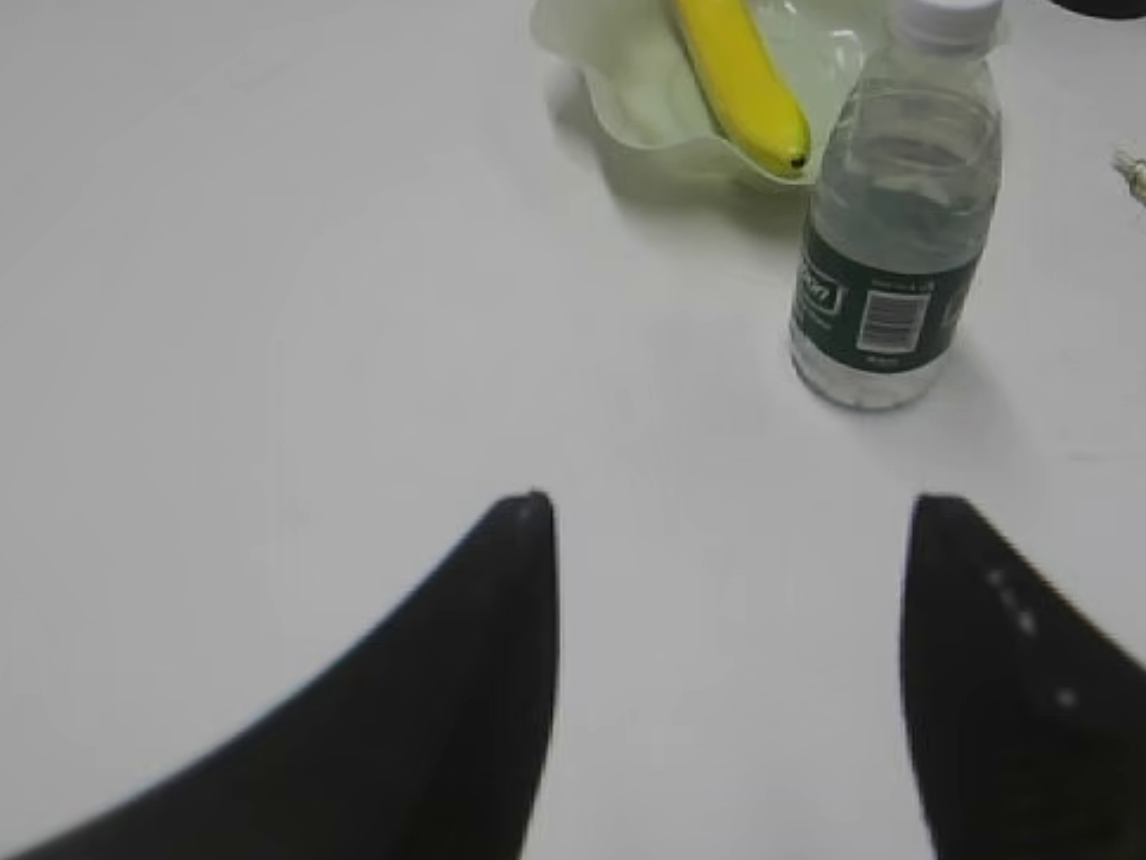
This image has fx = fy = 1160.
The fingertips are 23.7 centimetres off the table.
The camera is 34.8 centimetres above the table.
